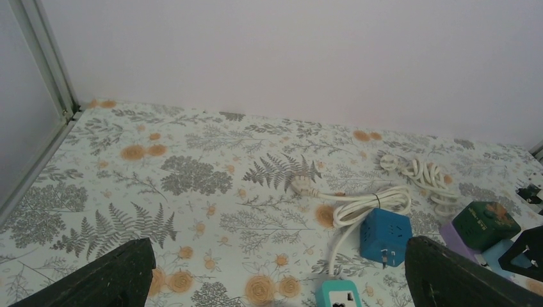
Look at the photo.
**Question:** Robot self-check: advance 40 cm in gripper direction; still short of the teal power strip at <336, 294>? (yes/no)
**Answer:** No.

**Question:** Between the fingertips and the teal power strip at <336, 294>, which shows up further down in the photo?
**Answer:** The teal power strip at <336, 294>.

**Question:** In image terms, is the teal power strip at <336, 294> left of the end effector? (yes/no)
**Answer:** No.

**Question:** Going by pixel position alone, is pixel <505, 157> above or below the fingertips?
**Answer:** Above.

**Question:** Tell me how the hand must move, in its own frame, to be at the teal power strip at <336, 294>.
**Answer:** 7.8 cm right / 24.5 cm down / 17.5 cm forward.

